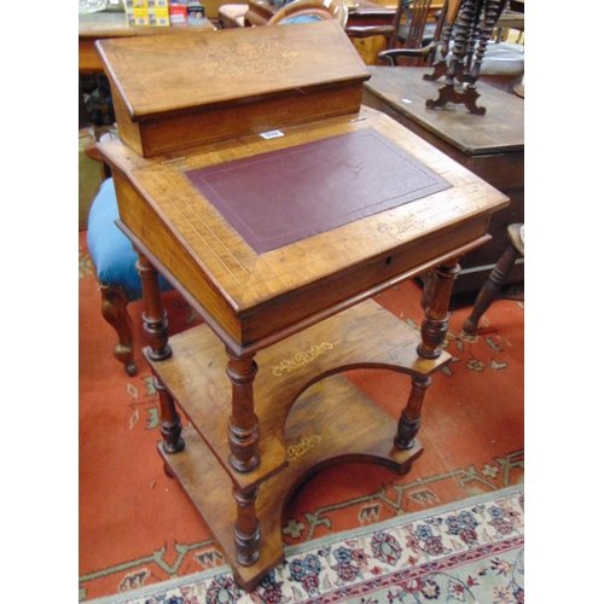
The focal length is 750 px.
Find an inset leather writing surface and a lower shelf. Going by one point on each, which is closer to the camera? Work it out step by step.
Inset leather writing surface: pixel (314, 186), depth ≈ 123.1 cm
Lower shelf: pixel (306, 457), depth ≈ 165.2 cm
Compare the depths: 123.1 < 165.2
Closer: inset leather writing surface
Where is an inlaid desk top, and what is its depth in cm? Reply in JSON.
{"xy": [303, 263], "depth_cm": 109.7}
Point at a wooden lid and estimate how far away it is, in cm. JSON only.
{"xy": [228, 67], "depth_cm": 129.1}
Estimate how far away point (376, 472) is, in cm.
173.8
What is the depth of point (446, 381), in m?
2.015
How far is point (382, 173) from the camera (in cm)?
129.0
